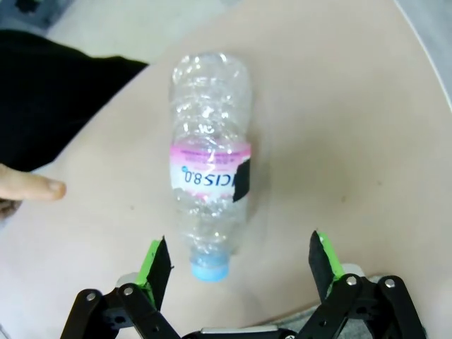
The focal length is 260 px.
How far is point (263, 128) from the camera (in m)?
0.192
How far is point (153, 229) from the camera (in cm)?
23.8
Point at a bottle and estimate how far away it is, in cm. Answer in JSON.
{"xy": [210, 97], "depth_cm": 16.0}
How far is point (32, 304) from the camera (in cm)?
36.5
